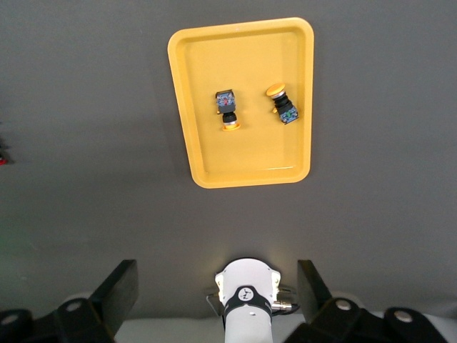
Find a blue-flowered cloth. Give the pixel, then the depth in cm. not in the image
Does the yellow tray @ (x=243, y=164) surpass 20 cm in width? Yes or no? yes
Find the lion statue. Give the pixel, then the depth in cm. lion statue not visible
